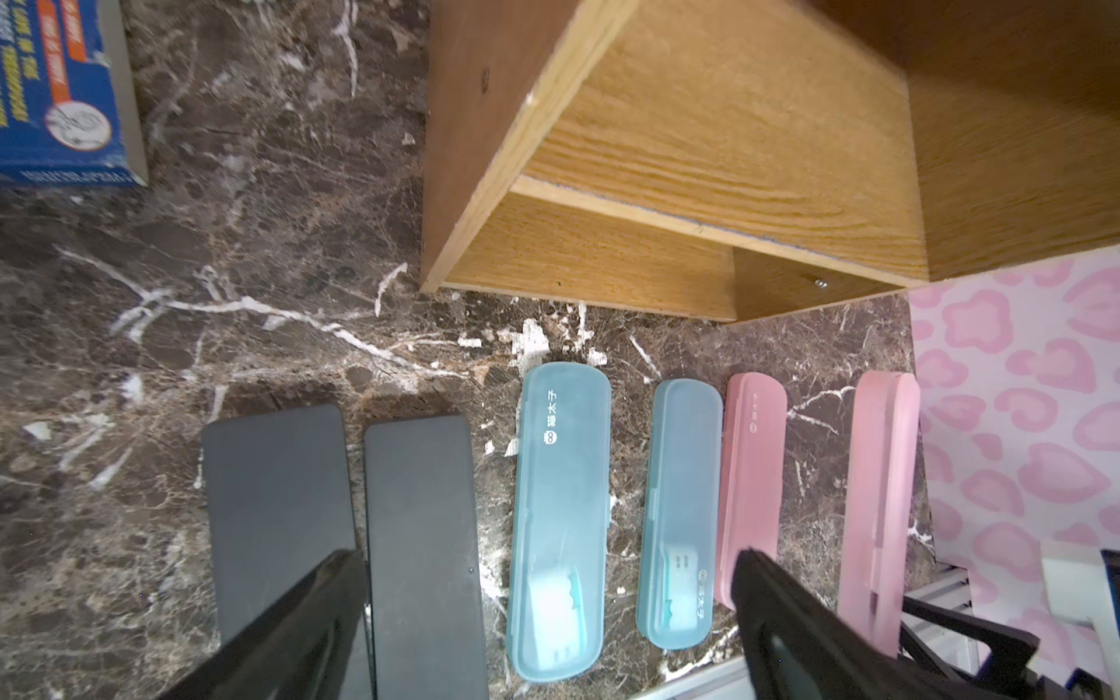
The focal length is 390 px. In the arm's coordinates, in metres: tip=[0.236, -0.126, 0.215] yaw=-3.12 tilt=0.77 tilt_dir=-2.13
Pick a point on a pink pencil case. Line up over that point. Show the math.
Pink pencil case: at (752, 419)
Spot straight below the gripper: (416, 474)
Gap right in the picture ≈ 0.331 m
Gap up in the picture ≈ 0.029 m
Picture right, in the arm's axes = (cos(yaw), sin(yaw)) = (cos(-3.12), sin(-3.12)) = (-1.000, -0.022)
Picture up, in the arm's axes = (-sin(yaw), cos(yaw)) = (0.022, -1.000)
Move = gap right · picture right + gap up · picture up = 0.331 · (-1.000, -0.022) + 0.029 · (0.022, -1.000) = (-0.330, -0.036) m
Goal = tip + move = (0.236, -0.126) + (-0.330, -0.036) = (-0.094, -0.162) m
Distance to move = √((-0.330)² + (-0.036)²) = 0.332 m
Lined up already (within 0.02 m)? 0.332 ≥ 0.02, so no
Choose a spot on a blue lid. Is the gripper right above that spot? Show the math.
Blue lid: at (562, 514)
Spot straight below the gripper: (416, 474)
Gap right in the picture ≈ 0.108 m
Gap up in the picture ≈ -0.036 m
Picture right, in the arm's axes = (cos(yaw), sin(yaw)) = (cos(-3.12), sin(-3.12)) = (-1.000, -0.022)
Picture up, in the arm's axes = (-sin(yaw), cos(yaw)) = (0.022, -1.000)
Move = gap right · picture right + gap up · picture up = 0.108 · (-1.000, -0.022) + (-0.036) · (0.022, -1.000) = (-0.109, 0.034) m
Goal = tip + move = (0.236, -0.126) + (-0.109, 0.034) = (0.127, -0.092) m
Distance to move = √((-0.109)² + 0.034²) = 0.114 m
Lined up (within 0.02 m)? 0.114 ≥ 0.02, so no
